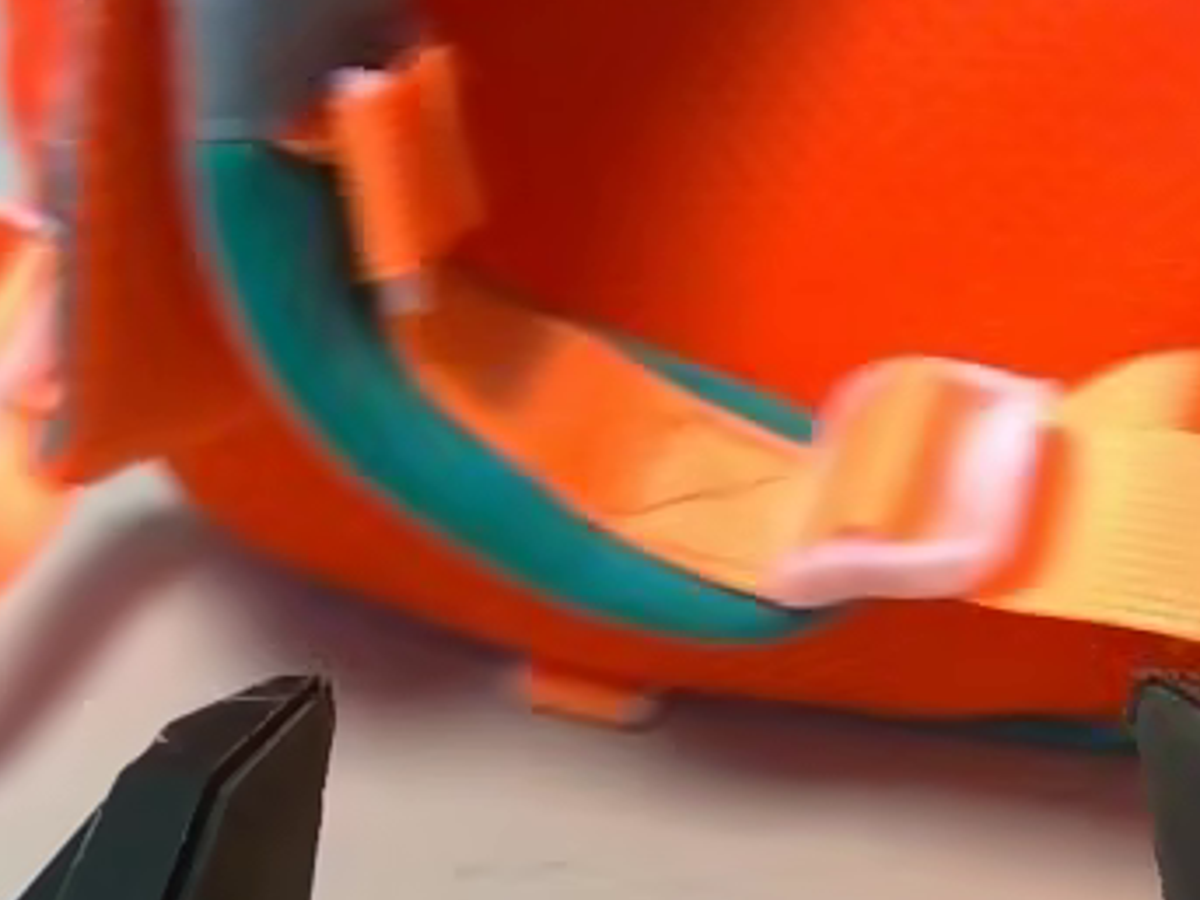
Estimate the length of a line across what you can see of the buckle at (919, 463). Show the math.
Real size ≈ 2.9 cm
Opposite edges: (886, 596), (945, 362)
Apparent size = √((945 − 886)² + (596 − 362)²) = 241 px
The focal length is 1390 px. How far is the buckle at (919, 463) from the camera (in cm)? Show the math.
Distance from the camera = focal length × real size / apparent size = 1390 × 2.9 / 241 = 16.7 cm
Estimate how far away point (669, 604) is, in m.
0.181
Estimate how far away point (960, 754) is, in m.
0.215
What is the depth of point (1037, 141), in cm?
18.0
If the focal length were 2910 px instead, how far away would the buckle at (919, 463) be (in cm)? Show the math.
Distance from the camera = focal length × real size / apparent size = 2910 × 2.9 / 241 = 35.0 cm
